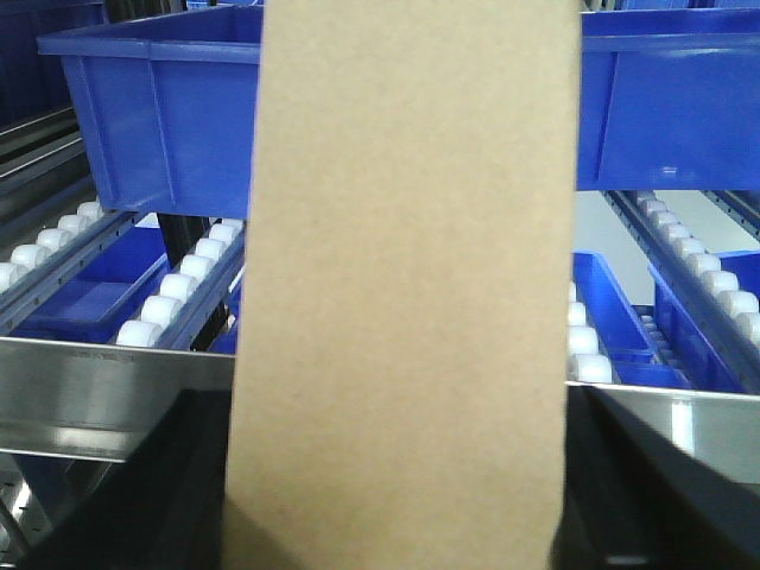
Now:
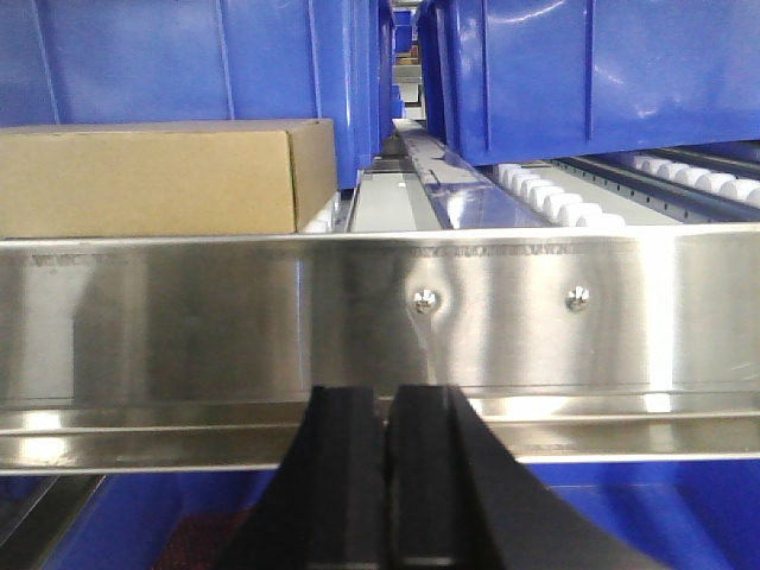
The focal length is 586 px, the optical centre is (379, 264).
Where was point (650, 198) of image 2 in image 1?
[633, 231]
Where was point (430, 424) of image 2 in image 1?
on the gripper
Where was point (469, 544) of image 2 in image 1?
on the gripper
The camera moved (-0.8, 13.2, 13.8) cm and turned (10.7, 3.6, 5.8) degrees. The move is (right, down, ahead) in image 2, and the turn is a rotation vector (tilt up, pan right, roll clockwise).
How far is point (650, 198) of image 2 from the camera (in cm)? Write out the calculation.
In image 1: (633, 231)
Lens distortion: small
With the camera's turn undone = (633, 231) rotated by (-10.7, -3.6, -5.8) degrees = (592, 317)
Shift in y = 317 − 198 = 119 px
Pixels from centre = 317 − 264 = 53 px
Depth = (focal length × move down − pixels from centre × move ahead) ÷ shift = (586 × 13.2 − 53 × 13.8) ÷ 119 = (7735.2 − 731.4) ÷ 119 = 7003.8 ÷ 119 = 58.9 cm
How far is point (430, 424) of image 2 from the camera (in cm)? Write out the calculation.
In image 1: it moves with the camera, so can't triangulate
Depth by eye ≈ 9.7 cm
